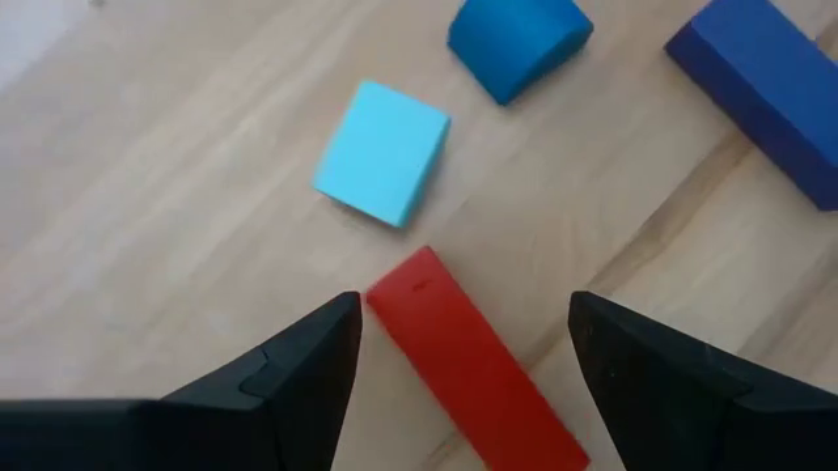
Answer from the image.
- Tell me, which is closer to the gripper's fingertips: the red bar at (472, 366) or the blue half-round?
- The red bar.
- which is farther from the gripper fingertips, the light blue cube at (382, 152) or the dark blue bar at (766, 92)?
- The dark blue bar.
